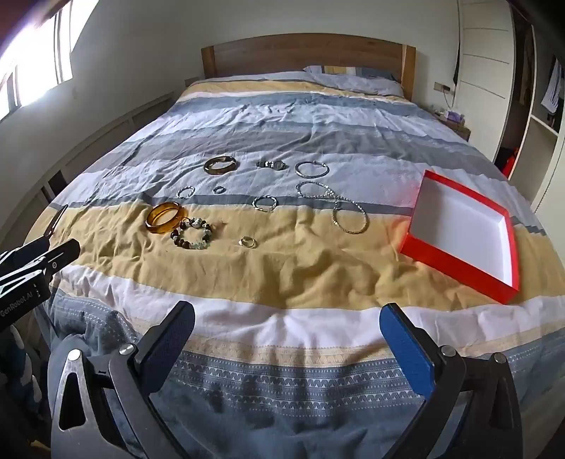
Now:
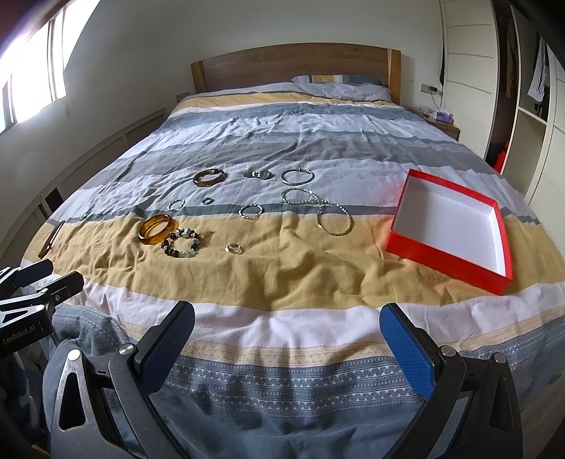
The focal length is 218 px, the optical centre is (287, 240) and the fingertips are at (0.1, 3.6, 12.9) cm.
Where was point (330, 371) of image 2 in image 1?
[346, 372]
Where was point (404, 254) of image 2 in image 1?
[418, 257]
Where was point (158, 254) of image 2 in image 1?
[167, 244]
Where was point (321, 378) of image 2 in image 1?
[336, 379]
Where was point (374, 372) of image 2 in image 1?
[388, 373]
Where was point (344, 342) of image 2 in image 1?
[360, 344]
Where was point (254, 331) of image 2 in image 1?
[268, 329]
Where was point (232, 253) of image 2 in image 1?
[245, 247]
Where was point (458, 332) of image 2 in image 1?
[465, 338]
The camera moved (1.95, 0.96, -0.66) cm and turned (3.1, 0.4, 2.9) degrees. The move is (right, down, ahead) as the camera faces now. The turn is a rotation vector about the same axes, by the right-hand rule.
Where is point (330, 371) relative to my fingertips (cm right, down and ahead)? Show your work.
Same point in image 1: (346, 372)
Lens distortion: too large to triangulate
Depth ≈ 16.8 cm
Right of the camera ≈ 3.9 cm
Down from the camera ≈ 11.7 cm
From the fingertips = (right, down, depth) - fingertips = (3.9, 11.7, 16.8) - (0.1, 3.6, 12.9) = (3.8, 8.1, 3.9) cm
Between the fingers? no
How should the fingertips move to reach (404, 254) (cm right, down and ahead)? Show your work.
Same point in image 1: (418, 257)
Lens distortion: too large to triangulate
Depth ≈ 26.2 cm
Right of the camera ≈ 15.7 cm
Down from the camera ≈ 1.8 cm
From the fingertips = (right, down, depth) - fingertips = (15.7, 1.8, 26.2) - (0.1, 3.6, 12.9) = (15.6, -1.8, 13.3) cm
Between the fingers? no
